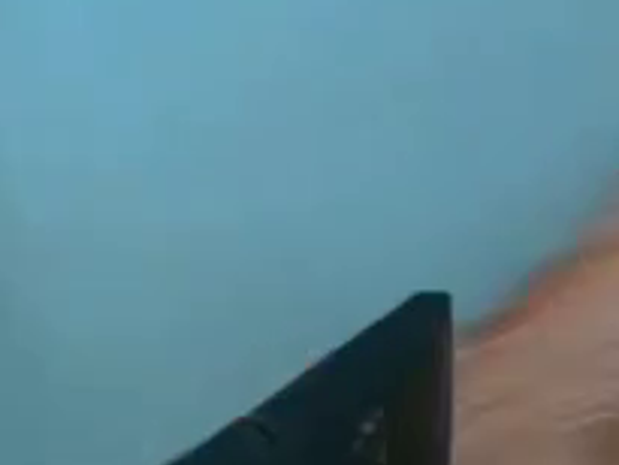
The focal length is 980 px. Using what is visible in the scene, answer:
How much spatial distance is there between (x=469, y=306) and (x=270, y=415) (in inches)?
3.53

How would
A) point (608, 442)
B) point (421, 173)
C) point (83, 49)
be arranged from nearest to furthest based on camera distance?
point (608, 442) < point (421, 173) < point (83, 49)

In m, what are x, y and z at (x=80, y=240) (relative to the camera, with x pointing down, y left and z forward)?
(0.001, 0.039, 0.186)

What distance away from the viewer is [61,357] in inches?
7.20

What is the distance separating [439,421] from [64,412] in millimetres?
103

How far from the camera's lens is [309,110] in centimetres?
17.8

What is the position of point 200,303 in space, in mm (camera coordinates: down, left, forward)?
(12, 17, 177)

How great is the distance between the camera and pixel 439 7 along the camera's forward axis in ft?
0.57

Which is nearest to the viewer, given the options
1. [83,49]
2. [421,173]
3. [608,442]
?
[608,442]

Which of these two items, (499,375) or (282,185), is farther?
(282,185)

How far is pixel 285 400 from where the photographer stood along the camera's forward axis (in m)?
0.08

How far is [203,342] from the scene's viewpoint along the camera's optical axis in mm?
175

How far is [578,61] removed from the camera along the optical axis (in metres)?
0.16

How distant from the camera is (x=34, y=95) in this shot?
0.19 meters

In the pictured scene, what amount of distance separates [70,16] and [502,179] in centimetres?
8.8

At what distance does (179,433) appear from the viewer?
6.80 inches

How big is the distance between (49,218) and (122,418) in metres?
0.04

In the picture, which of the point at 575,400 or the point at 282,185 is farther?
the point at 282,185

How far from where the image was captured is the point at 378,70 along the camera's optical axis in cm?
17.5

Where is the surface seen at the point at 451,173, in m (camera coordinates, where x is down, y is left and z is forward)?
(-0.010, -0.025, 0.168)

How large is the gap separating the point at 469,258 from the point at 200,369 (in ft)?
0.16

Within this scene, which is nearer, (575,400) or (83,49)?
(575,400)

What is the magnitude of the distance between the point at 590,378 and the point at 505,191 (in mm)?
36
